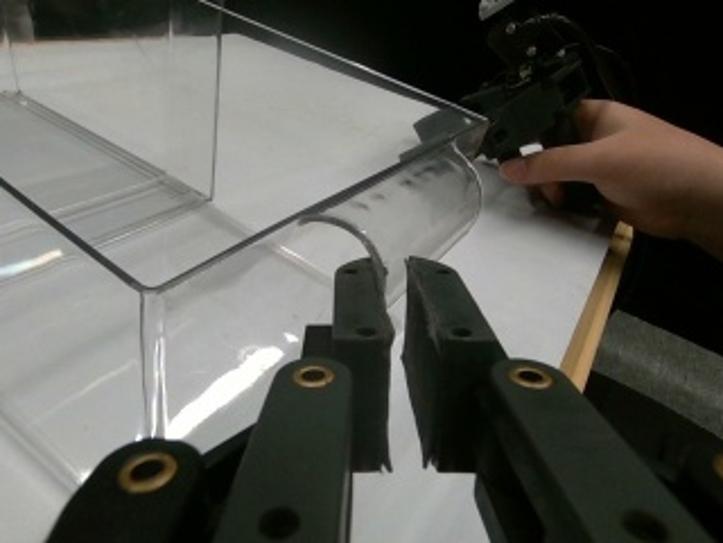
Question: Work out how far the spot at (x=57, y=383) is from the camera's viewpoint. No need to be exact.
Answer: 17 cm

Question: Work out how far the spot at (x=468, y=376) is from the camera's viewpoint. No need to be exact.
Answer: 8 cm

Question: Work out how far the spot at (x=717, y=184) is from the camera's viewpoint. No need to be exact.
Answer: 30 cm

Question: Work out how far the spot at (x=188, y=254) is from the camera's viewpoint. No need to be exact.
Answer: 24 cm

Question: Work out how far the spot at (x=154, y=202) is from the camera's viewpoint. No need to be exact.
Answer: 27 cm

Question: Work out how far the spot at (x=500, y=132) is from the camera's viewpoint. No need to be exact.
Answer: 32 cm

